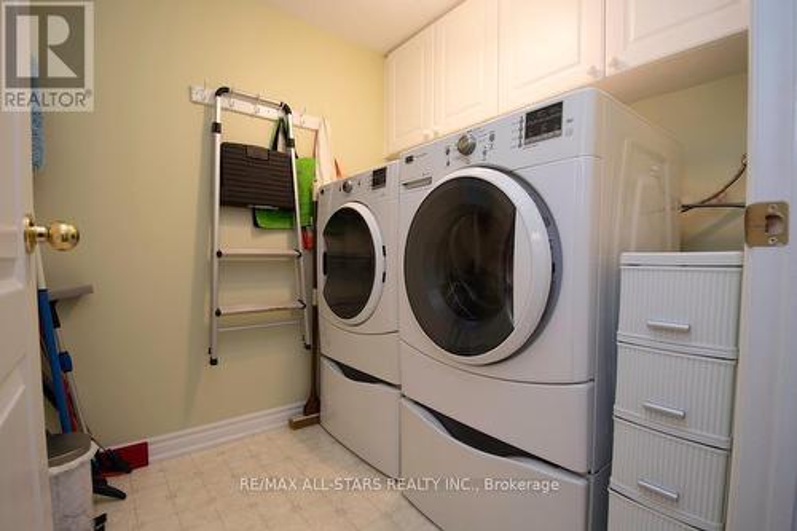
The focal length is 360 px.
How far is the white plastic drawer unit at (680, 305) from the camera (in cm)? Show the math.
Opposite edges: (619, 305), (740, 305)
Actual size ≈ 26.6 cm
Apparent size = 740 − 619 = 121 px
Depth = focal length × actual size / apparent size = 360 × 26.6 / 121 = 79.1 cm
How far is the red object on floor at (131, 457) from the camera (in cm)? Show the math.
Opposite edges: (114, 451), (148, 442)
Actual size ≈ 15.6 cm
Apparent size = √((148 − 114)² + (451 − 442)²) = 35 px
Depth = focal length × actual size / apparent size = 360 × 15.6 / 35 = 160.5 cm
